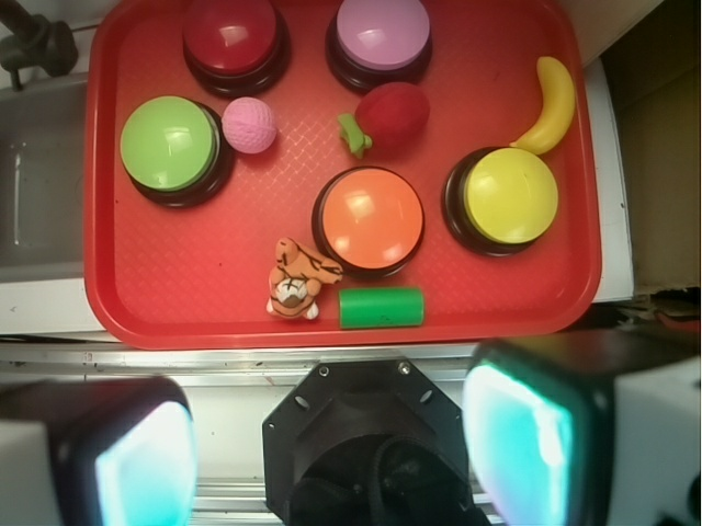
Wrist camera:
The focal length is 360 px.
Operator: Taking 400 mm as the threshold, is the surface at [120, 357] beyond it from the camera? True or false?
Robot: False
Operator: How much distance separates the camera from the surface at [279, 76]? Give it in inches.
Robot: It's roughly 11.3 in from the lens.
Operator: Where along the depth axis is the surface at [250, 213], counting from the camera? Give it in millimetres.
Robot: 284 mm or so.
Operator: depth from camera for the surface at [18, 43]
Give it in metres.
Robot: That's 0.267 m.
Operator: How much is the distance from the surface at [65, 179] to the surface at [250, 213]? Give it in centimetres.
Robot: Around 17.5 cm, point to point.
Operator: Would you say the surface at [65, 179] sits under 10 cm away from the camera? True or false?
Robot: False
